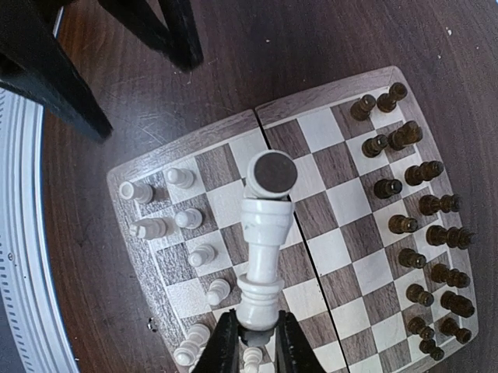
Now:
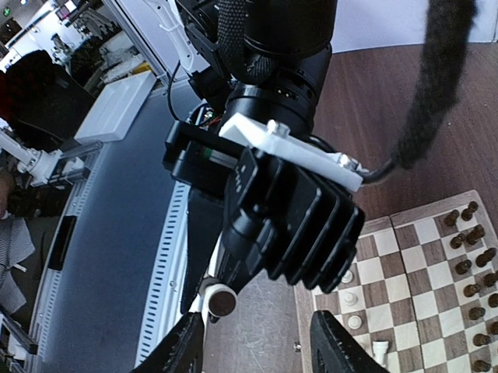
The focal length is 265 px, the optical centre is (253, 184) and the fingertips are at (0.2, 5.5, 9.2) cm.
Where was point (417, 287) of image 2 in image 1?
[312, 226]
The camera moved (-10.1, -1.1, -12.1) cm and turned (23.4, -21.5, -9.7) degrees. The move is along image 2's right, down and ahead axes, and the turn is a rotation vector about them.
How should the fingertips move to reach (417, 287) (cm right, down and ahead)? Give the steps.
Match in image 1: (312, 226)
Lens distortion: too large to triangulate
Depth ≈ 25.9 cm
Right of the camera ≈ 19.8 cm
Down from the camera ≈ 12.5 cm
Offset = (right, down, depth) - fingertips = (19.8, 12.5, 25.9) - (0.2, 5.5, 9.2) = (19.6, 7.0, 16.7) cm
If I closed now, would that point be between the fingertips? no
